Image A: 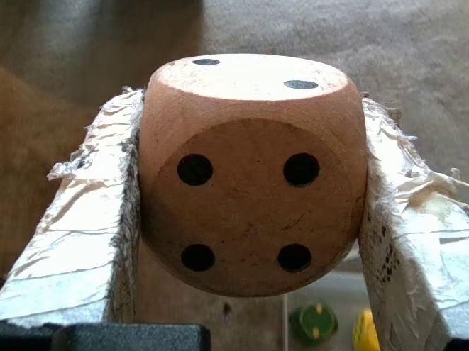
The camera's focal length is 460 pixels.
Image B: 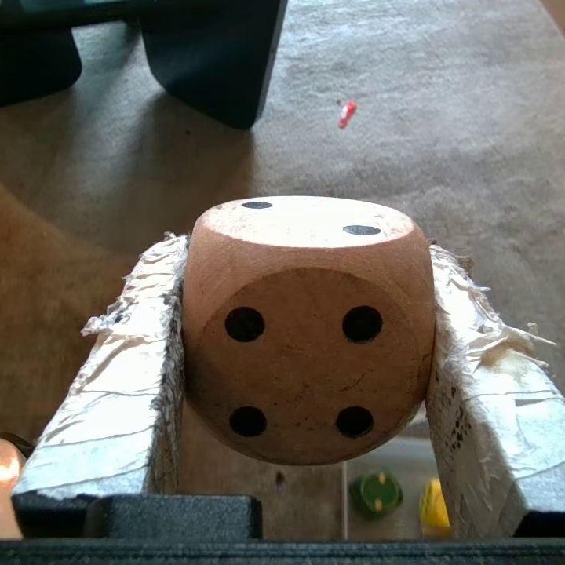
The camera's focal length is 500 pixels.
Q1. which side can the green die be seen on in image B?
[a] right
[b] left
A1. a

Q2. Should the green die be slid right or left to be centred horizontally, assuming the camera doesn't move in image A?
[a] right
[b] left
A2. b

